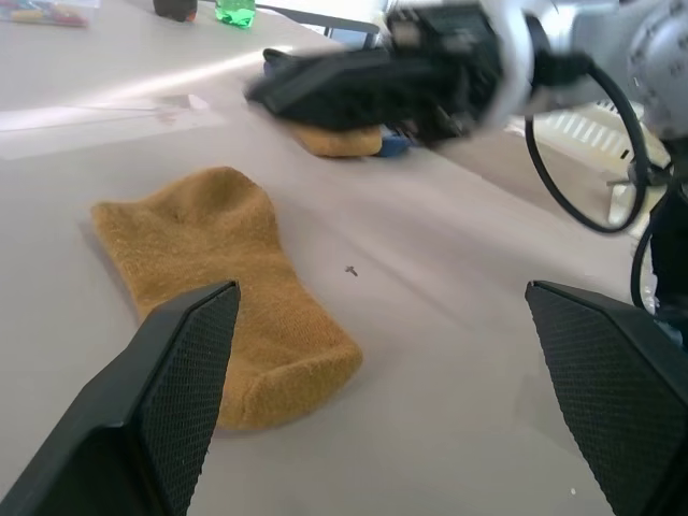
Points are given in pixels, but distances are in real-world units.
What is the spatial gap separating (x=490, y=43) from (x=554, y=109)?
6.2 centimetres

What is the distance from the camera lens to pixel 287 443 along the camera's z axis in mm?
144

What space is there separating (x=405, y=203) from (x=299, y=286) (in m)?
0.152

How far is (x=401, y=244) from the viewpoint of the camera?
0.274m

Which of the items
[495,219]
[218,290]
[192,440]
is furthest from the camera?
[495,219]

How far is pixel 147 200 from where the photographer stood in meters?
0.216

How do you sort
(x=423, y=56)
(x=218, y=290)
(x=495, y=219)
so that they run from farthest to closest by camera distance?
(x=495, y=219) → (x=423, y=56) → (x=218, y=290)

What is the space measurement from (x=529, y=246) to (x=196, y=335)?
313mm

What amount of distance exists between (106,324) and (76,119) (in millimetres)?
192

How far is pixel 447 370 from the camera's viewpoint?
0.196m

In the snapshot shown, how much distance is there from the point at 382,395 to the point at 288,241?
0.108 meters

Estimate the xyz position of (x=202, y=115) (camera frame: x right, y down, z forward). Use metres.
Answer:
(-0.115, -0.123, 0.347)

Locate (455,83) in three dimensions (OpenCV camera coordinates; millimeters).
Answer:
(47, -76, 176)

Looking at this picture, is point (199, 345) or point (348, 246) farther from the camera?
point (348, 246)

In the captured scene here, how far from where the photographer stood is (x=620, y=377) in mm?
70

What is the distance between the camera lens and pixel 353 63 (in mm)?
162

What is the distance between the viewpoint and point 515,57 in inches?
6.91

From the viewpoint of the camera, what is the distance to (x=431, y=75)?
0.171 meters

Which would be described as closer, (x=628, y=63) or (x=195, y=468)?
(x=195, y=468)

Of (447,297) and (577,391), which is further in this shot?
(447,297)

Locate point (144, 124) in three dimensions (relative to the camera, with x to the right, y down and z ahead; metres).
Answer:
(-0.143, -0.102, 0.304)

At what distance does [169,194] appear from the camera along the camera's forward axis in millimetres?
223

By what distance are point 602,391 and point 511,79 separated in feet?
0.486
